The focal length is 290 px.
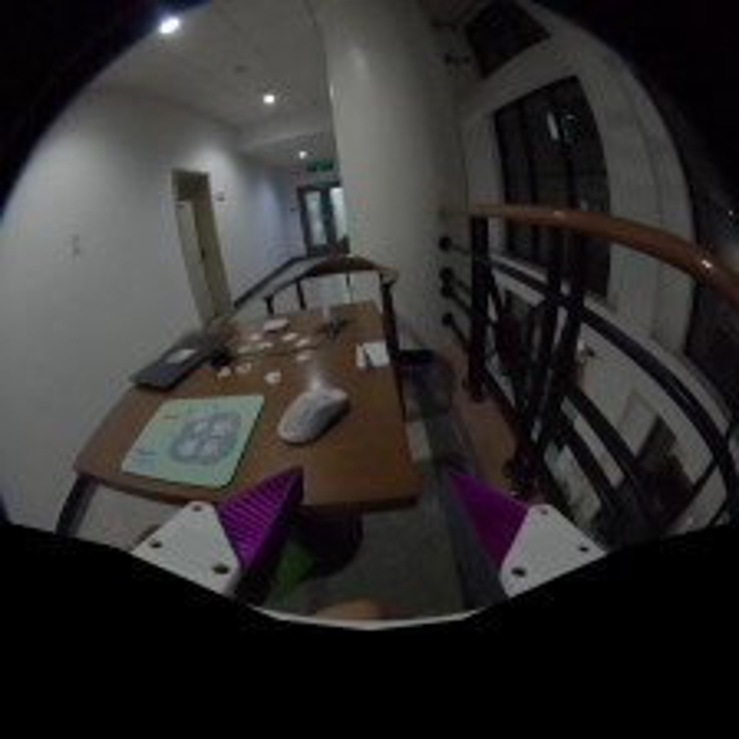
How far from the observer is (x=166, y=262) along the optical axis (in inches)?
87.23

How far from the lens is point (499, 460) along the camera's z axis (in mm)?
1049

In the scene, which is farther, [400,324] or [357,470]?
[400,324]

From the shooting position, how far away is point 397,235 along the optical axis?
1.557 m

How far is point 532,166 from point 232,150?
5.378m

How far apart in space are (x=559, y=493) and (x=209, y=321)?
4135mm

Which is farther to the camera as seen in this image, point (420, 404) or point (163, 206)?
point (163, 206)

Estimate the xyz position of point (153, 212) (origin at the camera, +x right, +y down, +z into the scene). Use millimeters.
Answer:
(-2089, -1501, 1834)

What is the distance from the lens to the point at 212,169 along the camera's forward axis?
274.1 centimetres

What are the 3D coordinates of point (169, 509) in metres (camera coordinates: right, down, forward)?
(-0.953, 0.673, 0.990)

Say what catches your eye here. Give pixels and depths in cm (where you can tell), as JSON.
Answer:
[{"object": "wooden table", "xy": [364, 456], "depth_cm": 35.9}, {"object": "curved railing", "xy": [615, 225]}, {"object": "mouse", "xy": [315, 414], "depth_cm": 40.1}, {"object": "keyboard", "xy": [183, 361], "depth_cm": 66.5}, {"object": "white pillar", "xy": [390, 150], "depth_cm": 128.1}, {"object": "light green-patterned mat", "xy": [199, 440], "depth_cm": 40.4}]

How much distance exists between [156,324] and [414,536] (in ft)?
8.817

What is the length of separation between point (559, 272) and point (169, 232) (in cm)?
322.6

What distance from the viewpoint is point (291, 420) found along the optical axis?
15.87 inches

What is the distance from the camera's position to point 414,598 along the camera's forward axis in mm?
724

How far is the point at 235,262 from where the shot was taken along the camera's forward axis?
12.703 ft

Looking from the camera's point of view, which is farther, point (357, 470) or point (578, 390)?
point (578, 390)

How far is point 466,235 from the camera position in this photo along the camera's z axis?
1621mm
